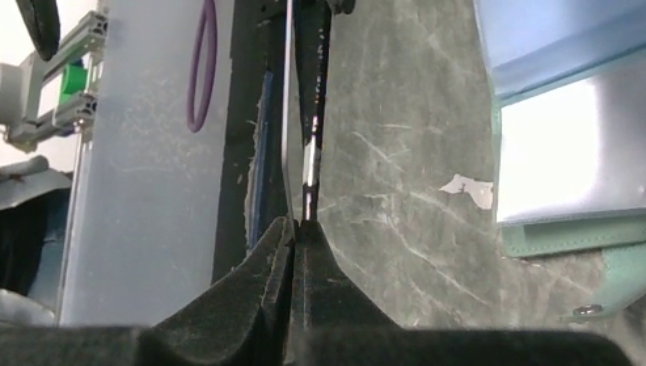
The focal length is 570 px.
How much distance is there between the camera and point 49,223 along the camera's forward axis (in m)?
1.103

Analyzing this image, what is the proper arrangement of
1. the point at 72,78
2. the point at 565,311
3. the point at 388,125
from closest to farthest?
the point at 565,311
the point at 388,125
the point at 72,78

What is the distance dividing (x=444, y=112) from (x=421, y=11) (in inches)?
2.64

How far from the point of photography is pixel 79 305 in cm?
72.7

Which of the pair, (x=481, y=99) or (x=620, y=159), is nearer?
(x=620, y=159)

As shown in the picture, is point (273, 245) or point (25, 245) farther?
point (25, 245)

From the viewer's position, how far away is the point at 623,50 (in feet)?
0.749

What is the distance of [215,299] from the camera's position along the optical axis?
9.2 centimetres

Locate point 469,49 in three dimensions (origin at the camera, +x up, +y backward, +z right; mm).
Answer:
(70, -297, 77)

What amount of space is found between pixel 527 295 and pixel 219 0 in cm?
40.3

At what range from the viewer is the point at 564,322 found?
0.240 m

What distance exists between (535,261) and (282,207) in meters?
0.195

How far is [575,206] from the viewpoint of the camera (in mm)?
224

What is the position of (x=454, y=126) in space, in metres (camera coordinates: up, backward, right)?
(0.030, -0.298, 0.069)

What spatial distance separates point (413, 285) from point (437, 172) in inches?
2.42

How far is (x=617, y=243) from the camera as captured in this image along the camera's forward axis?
0.225 meters

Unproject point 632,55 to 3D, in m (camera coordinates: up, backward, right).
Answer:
(0.051, -0.227, 0.125)

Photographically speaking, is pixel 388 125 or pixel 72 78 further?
pixel 72 78

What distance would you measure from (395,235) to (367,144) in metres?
0.061

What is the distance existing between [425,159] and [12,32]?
2568 millimetres

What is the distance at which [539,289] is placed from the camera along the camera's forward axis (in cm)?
25.1

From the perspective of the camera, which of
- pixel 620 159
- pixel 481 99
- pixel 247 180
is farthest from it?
pixel 247 180

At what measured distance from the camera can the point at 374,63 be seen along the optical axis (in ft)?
1.161
